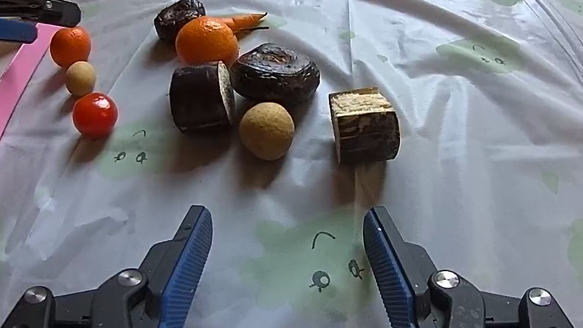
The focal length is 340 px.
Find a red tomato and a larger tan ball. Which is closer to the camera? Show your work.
Red tomato: at (95, 115), depth: about 17.8 cm
Larger tan ball: at (268, 131), depth: about 15.2 cm
Depths: 15.2 < 17.8
Answer: larger tan ball
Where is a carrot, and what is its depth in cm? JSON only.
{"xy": [248, 22], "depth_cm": 24.2}
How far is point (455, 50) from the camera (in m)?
0.201
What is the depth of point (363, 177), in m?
0.148
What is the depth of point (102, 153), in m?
0.180
